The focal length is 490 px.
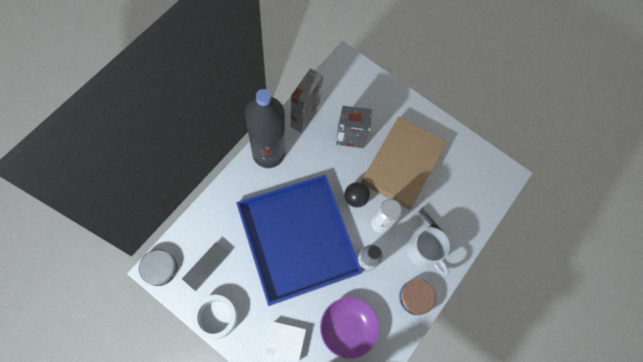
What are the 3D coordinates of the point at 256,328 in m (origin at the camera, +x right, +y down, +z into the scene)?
(-0.154, 0.349, 1.159)

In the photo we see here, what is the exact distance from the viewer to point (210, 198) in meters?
1.256

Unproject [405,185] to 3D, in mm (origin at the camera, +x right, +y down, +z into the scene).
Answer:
(216, 12, 1264)

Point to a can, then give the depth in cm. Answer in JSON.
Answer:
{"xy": [386, 215], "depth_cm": 113.2}

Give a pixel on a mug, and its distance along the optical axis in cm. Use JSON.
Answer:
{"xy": [430, 249], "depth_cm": 124.6}

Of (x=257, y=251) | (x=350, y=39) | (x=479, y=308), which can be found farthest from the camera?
(x=350, y=39)

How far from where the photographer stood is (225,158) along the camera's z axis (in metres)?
2.228

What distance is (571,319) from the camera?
6.858 ft

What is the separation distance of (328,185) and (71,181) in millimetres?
717

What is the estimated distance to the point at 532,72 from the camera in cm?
248.9

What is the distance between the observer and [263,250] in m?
1.218

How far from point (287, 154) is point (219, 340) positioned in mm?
496

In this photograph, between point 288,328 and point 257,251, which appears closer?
point 288,328

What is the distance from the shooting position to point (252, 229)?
4.048ft

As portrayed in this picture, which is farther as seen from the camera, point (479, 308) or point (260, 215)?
point (479, 308)

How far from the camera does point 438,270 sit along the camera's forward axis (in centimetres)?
121.2

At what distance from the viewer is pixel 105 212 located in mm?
1633

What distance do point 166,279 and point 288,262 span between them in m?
0.291

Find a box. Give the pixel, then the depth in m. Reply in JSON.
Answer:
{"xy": [403, 162], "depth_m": 1.285}

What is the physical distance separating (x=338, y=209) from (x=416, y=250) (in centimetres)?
21.9
